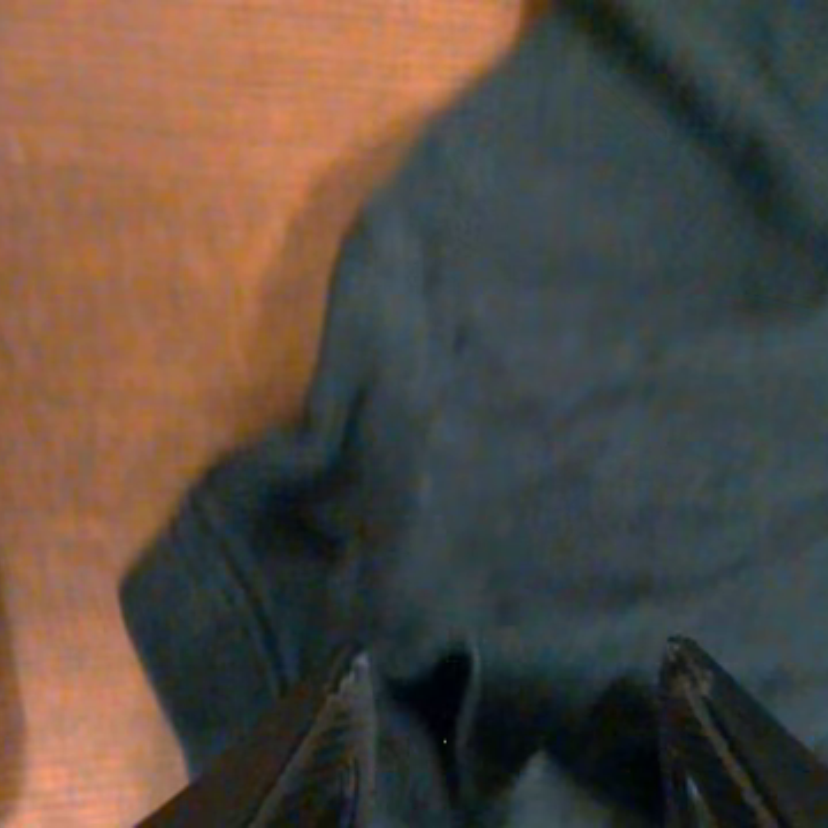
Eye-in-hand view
alignment offset from the gripper axis to the navy garment near <773, 394> - 5.7 centimeters to the right, 0.3 centimeters up
end effector approach offset of the navy garment near <773, 394> - 8.2 centimeters
